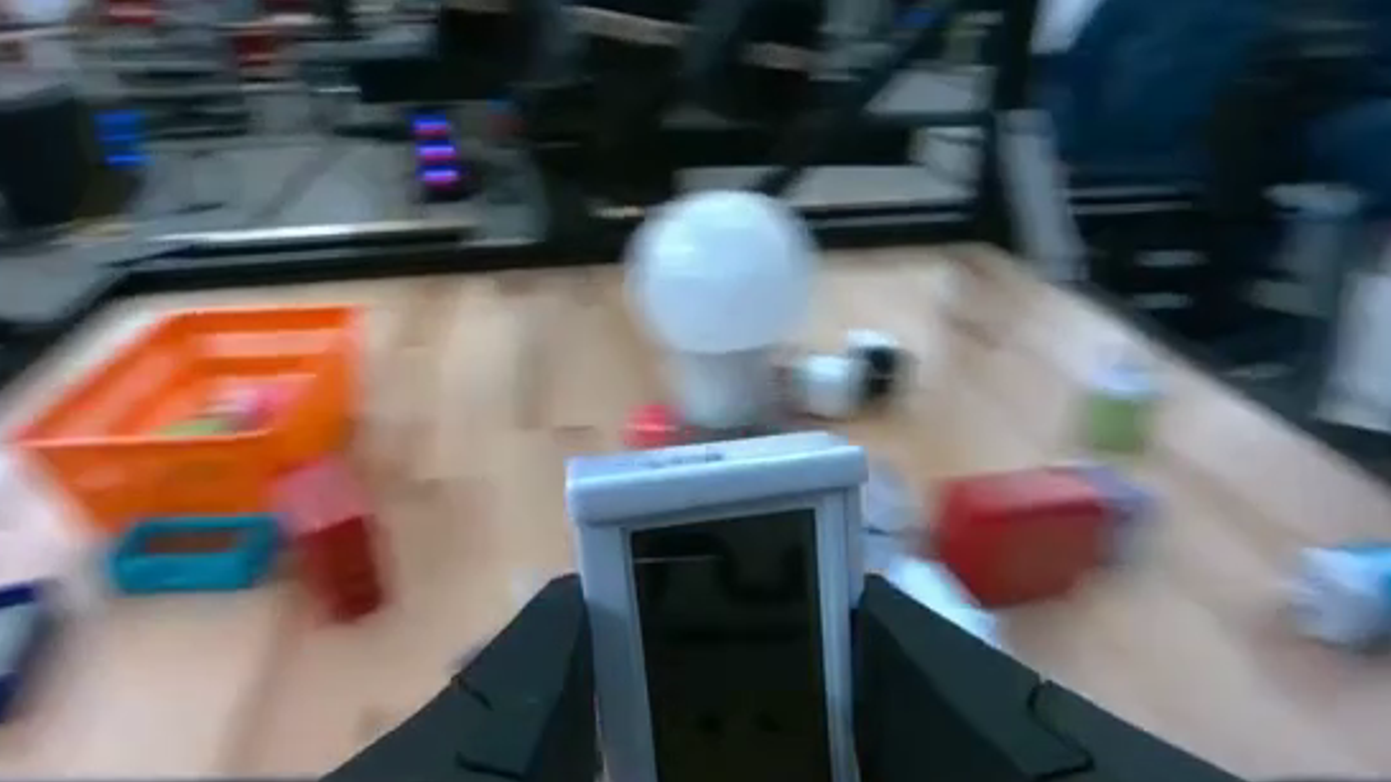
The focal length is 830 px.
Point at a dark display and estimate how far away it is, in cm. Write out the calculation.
Pixel: (727, 584)
Edge pixels: (650, 707), (825, 687)
Size in the image = sqrt((825 - 650)**2 + (707 - 687)**2) = 176 px
Actual size ~ 1.9 cm
Depth = focal length * actual size / size in the image = 830 * 1.9 / 176 = 9.0 cm
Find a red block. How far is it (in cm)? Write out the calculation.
Pixel: (1020, 520)
Edge pixels: (933, 547), (1105, 528)
Size in the image = sqrt((1105 - 933)**2 + (547 - 528)**2) = 173 px
Actual size ~ 6.3 cm
Depth = focal length * actual size / size in the image = 830 * 6.3 / 173 = 30.2 cm
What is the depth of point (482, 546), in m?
0.36
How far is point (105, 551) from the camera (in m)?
0.34
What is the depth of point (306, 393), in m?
0.39
